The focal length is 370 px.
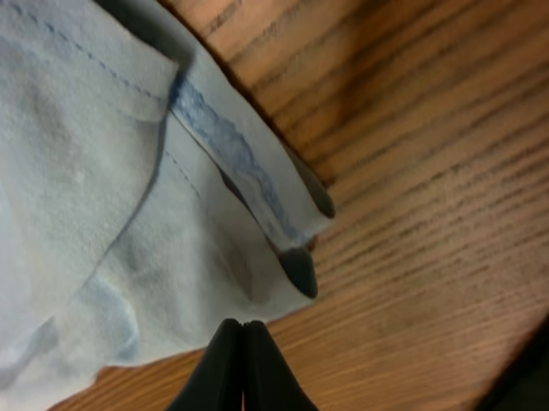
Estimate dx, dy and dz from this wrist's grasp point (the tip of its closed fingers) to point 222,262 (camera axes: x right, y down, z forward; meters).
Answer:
(-0.008, -0.017, 0.022)

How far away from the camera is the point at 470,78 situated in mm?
85

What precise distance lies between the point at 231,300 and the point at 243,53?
0.077 metres

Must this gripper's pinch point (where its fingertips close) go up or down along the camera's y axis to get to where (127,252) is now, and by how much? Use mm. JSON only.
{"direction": "up", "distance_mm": 19}

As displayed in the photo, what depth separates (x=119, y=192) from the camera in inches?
4.20

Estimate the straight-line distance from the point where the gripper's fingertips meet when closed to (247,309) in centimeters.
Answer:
3.0

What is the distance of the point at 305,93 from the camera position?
0.090 meters

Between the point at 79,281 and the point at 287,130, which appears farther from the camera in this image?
the point at 79,281

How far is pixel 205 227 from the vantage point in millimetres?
111

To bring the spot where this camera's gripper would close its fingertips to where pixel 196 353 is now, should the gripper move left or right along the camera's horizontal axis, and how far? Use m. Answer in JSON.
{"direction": "left", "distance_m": 0.023}

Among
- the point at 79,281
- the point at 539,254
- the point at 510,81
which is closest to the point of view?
the point at 510,81

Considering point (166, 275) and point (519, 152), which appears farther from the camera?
point (166, 275)

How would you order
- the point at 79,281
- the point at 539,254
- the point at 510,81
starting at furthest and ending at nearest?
the point at 79,281
the point at 539,254
the point at 510,81

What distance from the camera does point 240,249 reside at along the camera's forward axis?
0.376 feet

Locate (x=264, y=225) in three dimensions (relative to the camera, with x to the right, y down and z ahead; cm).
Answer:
(-0.3, 0.6, 11.1)

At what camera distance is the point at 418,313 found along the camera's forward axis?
123 millimetres

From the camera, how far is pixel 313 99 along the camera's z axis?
0.091 m

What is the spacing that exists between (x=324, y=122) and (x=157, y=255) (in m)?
0.067

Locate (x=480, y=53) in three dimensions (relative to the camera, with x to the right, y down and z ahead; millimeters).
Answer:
(43, -32, 82)

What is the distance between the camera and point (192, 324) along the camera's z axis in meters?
0.129

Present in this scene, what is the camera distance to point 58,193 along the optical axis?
10.9 cm

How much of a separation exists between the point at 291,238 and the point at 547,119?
68 mm

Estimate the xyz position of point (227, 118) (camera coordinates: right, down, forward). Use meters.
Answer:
(-0.012, -0.023, 0.095)

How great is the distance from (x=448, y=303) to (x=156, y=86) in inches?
4.20

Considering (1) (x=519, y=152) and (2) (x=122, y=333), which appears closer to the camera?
(1) (x=519, y=152)

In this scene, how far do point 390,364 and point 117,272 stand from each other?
103 mm

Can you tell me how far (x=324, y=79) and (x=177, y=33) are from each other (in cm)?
3.6
